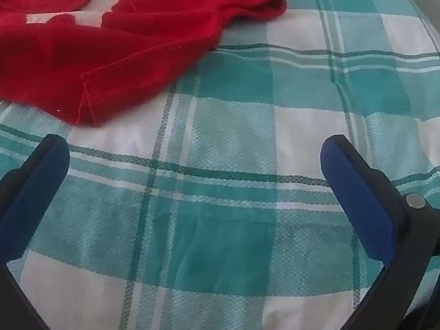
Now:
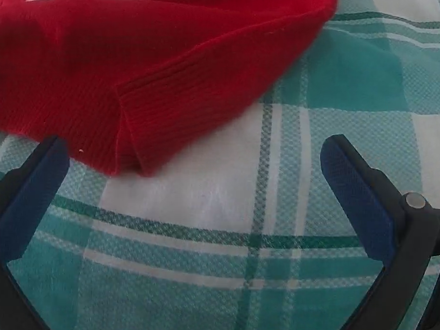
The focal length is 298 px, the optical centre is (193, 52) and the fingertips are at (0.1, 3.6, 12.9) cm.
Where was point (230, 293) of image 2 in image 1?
[137, 193]
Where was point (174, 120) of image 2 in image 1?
[113, 95]
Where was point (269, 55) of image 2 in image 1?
[172, 62]
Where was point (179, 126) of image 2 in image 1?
[116, 98]
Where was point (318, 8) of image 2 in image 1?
[205, 36]
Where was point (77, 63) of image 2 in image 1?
[60, 63]
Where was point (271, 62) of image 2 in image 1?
[173, 67]
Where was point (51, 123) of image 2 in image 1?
[40, 96]
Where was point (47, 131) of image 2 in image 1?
[38, 101]
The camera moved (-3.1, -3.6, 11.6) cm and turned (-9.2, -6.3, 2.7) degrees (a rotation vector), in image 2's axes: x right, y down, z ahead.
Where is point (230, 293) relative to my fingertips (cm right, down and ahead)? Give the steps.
Match in image 1: (137, 193)
Lens distortion: too large to triangulate
Depth by eye ≈ 10.2 cm
Right of the camera ≈ 1.7 cm
Down from the camera ≈ 11.0 cm
Offset = (right, down, depth) - fingertips = (1.7, 11.0, 10.2) - (0.1, 3.6, 12.9) = (1.6, 7.4, -2.7) cm
Would closing now pinch that exact spot? no
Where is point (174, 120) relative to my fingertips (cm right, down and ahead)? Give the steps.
Match in image 1: (113, 95)
Lens distortion: small
Corrected for the turn = (113, 95) rotated by (9.2, 6.3, -2.7) degrees = (149, 49)
Disparity in y = 49 - 120 = -71 px
Pixels from centre = 49 - 52 = -3 px
Depth = (focal length × move down - pixels from centre × move ahead) / disparity = (298 × (-3.6) - (-3) × 11.6) / (-71) = (-1072.8 - (-34.8)) / (-71) = -1038 / (-71) = 14.6 cm
Right of the camera = (x - centre x) × depth / focal length = (174 - 193) × 14.6 / 298 = -0.9 cm
Down from the camera = (y - centre y) × depth / focal length = (120 - 52) × 14.6 / 298 = 3.3 cm
Offset = (right, down, depth) - fingertips = (-0.9, 3.3, 14.6) - (0.1, 3.6, 12.9) = (-1.0, -0.3, 1.7) cm
Would closing now pinch that exact spot? no
